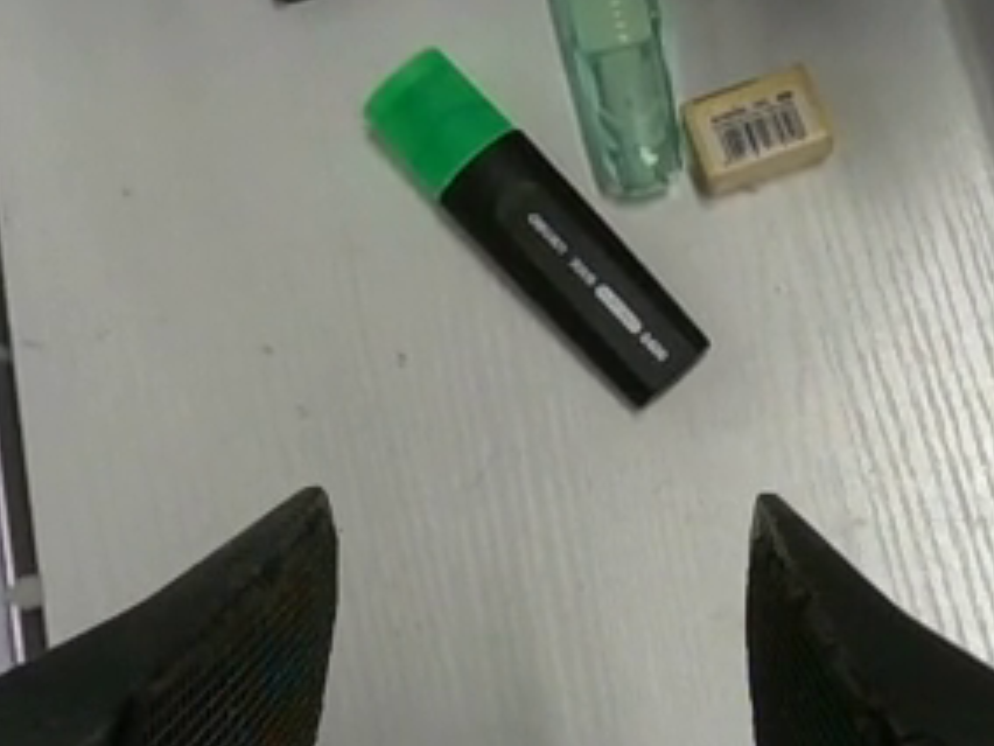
Input: How wide is the pale eraser, so I know how far to open the claw?
Output: 0.024 m
Input: how long is the thing, the pale eraser
Output: 0.034 m
Input: Let me know the depth of the pale eraser.
Output: 0.334 m
